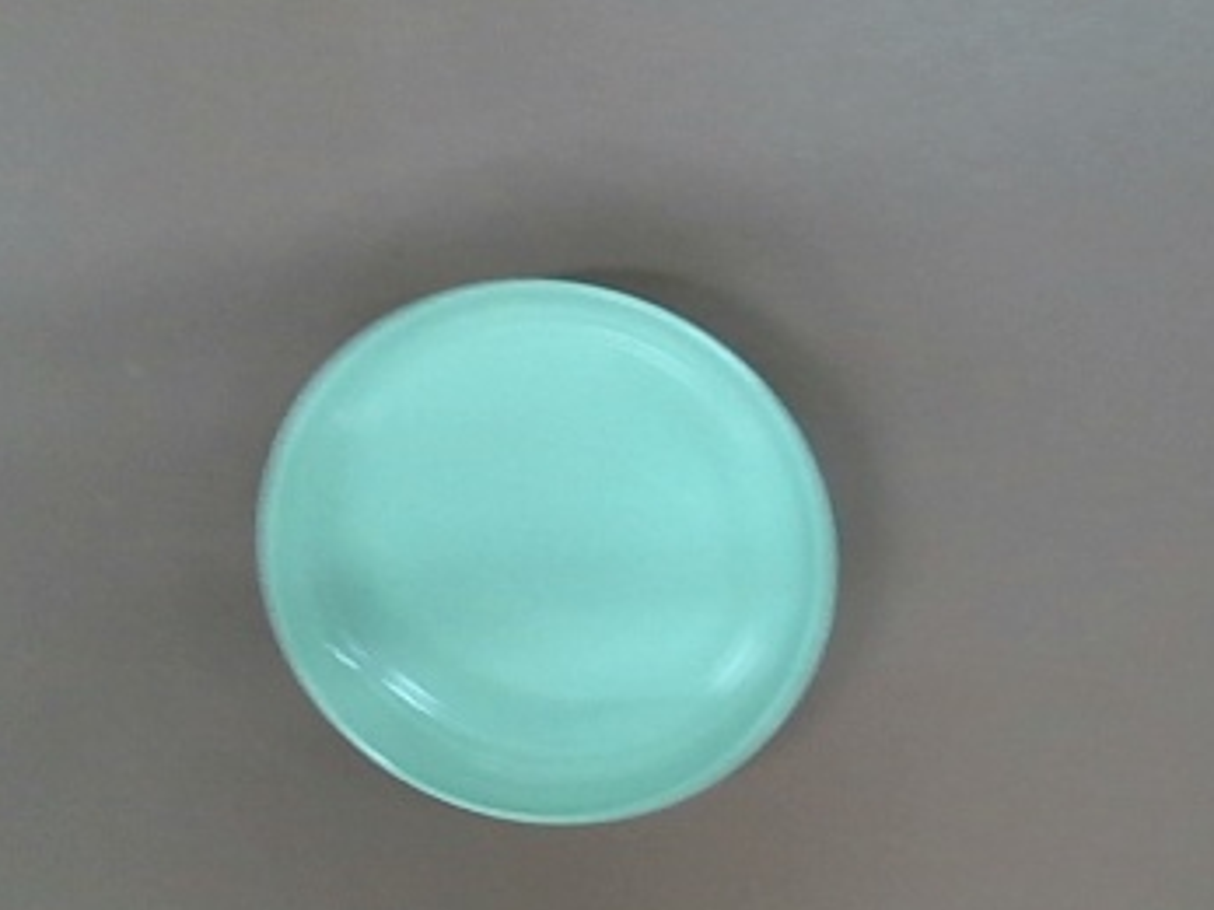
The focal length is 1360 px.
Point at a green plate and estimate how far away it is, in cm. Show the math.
Position in the image: (547, 561)
Edge pixels: (260, 551), (834, 551)
Size in pixels = 834 - 260 = 574 px
Actual size: about 19.9 cm
Depth = focal length * actual size / size in pixels = 1360 * 19.9 / 574 = 47.1 cm
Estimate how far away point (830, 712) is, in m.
0.506
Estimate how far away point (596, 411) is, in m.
0.472
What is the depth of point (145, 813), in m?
0.541
